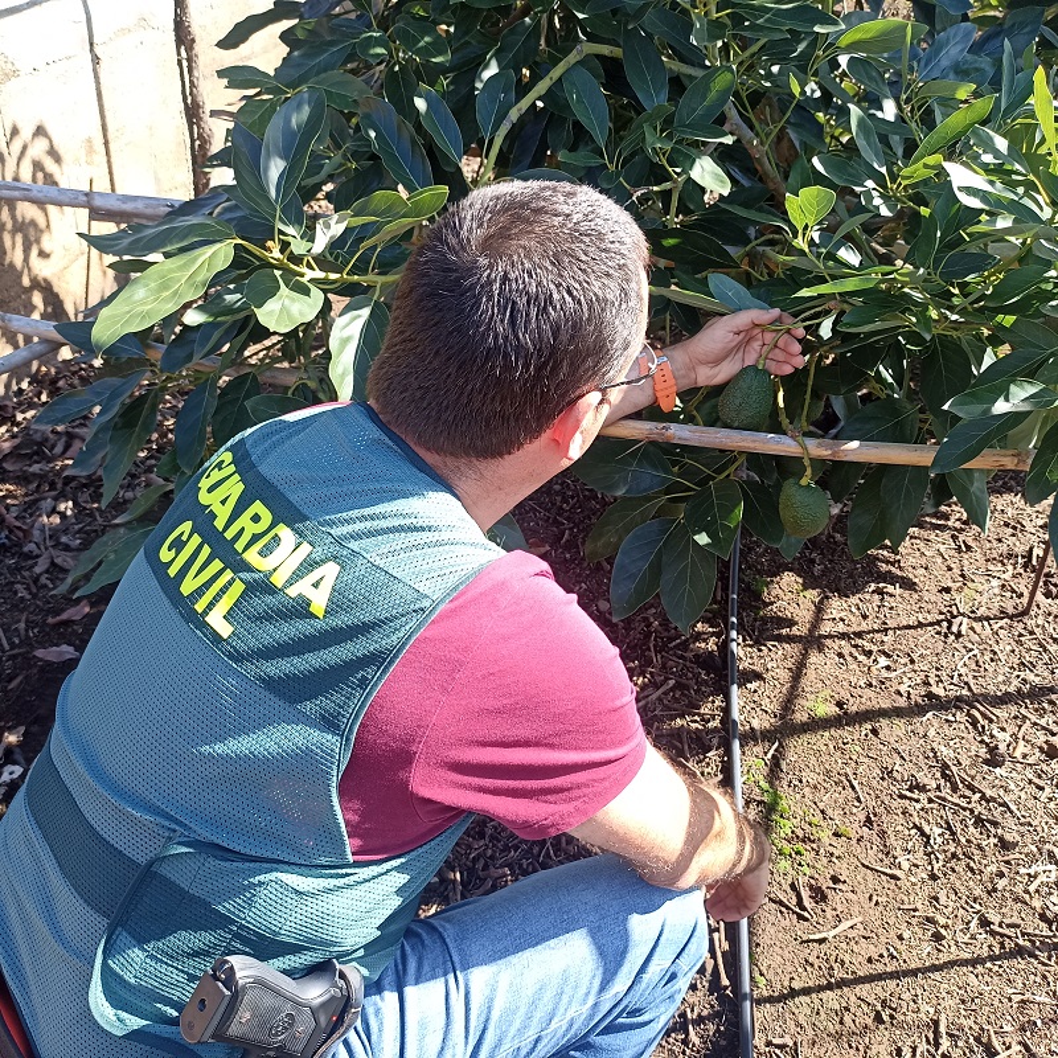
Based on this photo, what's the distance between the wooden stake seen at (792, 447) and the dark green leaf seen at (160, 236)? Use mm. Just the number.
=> 933
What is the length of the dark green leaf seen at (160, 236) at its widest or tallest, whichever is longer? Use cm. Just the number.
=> 19
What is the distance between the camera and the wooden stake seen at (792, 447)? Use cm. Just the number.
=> 248
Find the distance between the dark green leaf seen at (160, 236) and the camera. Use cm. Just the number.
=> 226
